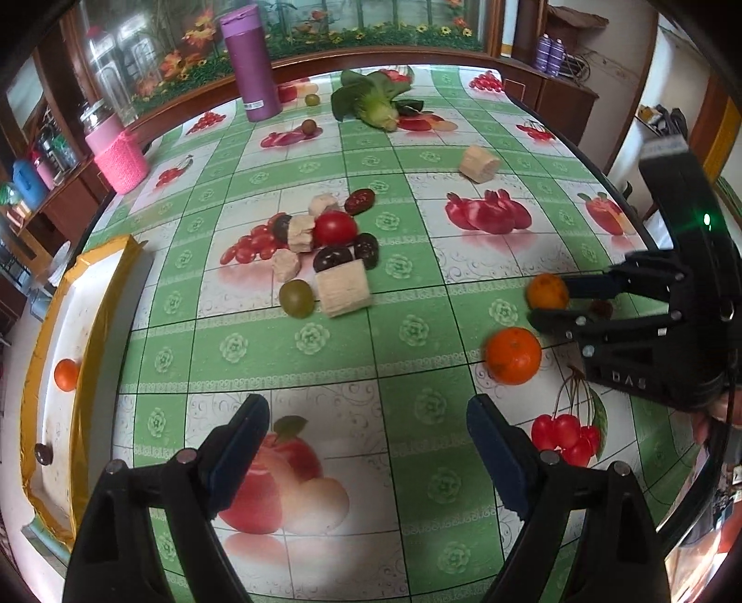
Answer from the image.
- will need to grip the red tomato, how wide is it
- To fit around the red tomato, the fingers should spread 3.2 cm.
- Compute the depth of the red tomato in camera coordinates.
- From where the picture was taken, the red tomato is about 19.8 cm away.
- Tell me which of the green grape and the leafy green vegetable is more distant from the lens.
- Of the green grape and the leafy green vegetable, the one farther from the camera is the leafy green vegetable.
